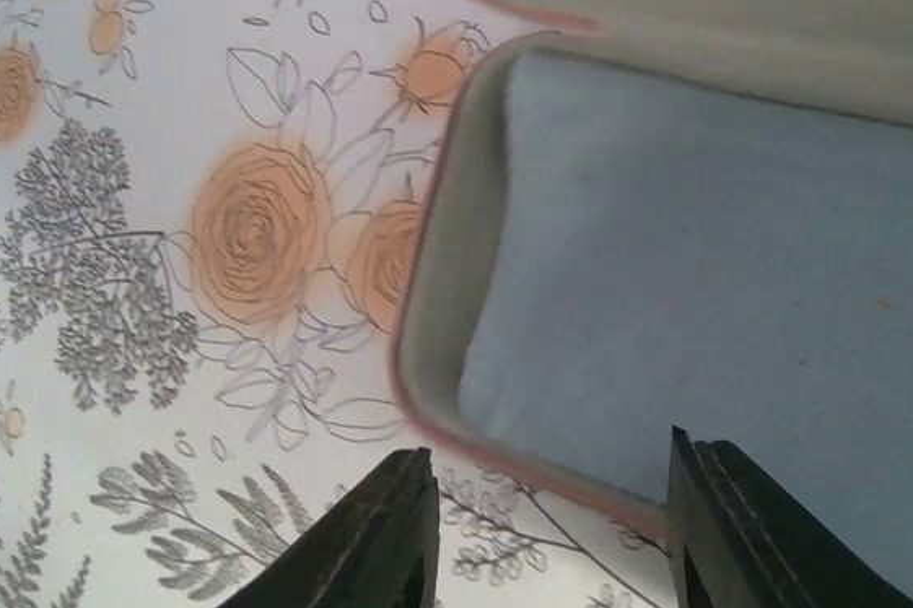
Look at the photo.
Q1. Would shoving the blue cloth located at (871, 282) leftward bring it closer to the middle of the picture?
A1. yes

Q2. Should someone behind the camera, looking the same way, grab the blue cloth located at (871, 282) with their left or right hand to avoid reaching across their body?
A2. right

